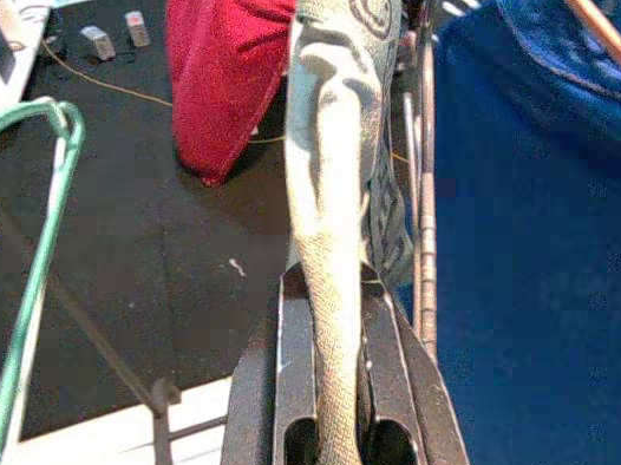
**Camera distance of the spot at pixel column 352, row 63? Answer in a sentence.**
The spot at pixel column 352, row 63 lies at roughly 9.6cm from the camera.

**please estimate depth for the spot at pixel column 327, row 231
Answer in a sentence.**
Measured from the camera, the spot at pixel column 327, row 231 is 7.9cm away.

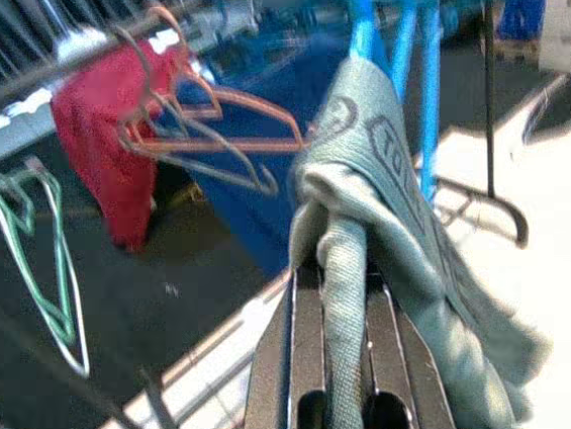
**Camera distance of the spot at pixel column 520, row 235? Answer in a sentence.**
The spot at pixel column 520, row 235 lies at roughly 100.9cm from the camera.

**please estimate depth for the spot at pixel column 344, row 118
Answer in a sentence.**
Measured from the camera, the spot at pixel column 344, row 118 is 11.2cm away.

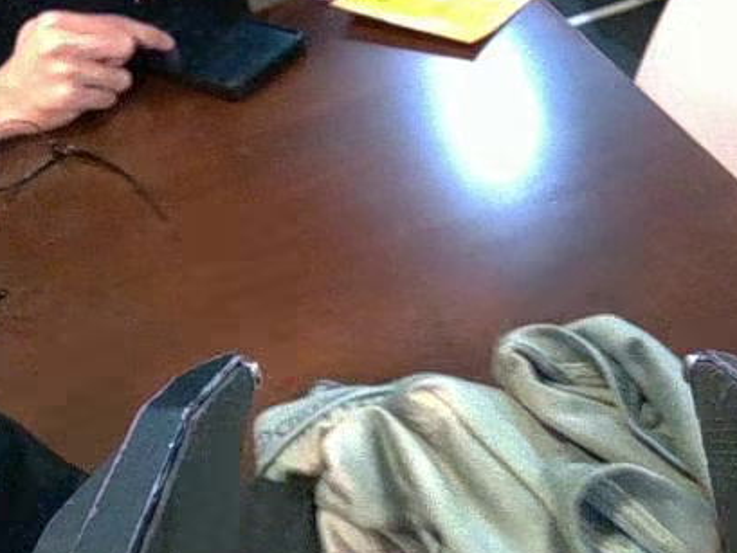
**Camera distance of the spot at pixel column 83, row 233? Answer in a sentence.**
The spot at pixel column 83, row 233 lies at roughly 48.3cm from the camera.

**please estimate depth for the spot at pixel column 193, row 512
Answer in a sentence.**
Measured from the camera, the spot at pixel column 193, row 512 is 8.6cm away.

